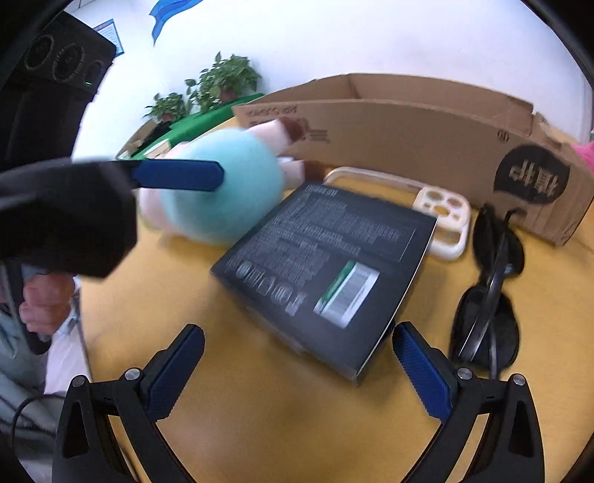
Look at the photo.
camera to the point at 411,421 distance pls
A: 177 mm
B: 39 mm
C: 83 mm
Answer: C: 83 mm
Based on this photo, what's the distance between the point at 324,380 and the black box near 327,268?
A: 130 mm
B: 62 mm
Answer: B: 62 mm
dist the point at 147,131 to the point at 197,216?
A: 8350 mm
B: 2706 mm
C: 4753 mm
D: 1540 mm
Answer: D: 1540 mm
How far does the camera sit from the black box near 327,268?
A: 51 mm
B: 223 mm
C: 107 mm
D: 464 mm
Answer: C: 107 mm
